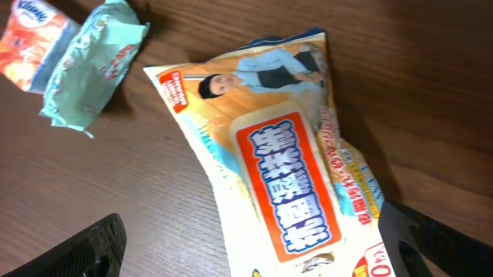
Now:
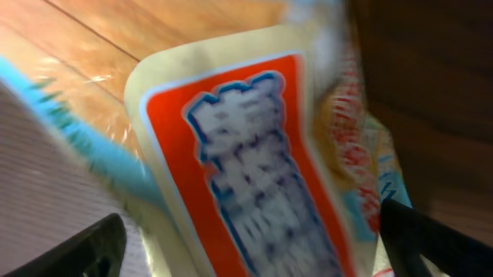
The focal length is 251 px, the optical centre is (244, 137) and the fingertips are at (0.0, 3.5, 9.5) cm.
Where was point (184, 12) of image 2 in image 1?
[248, 102]
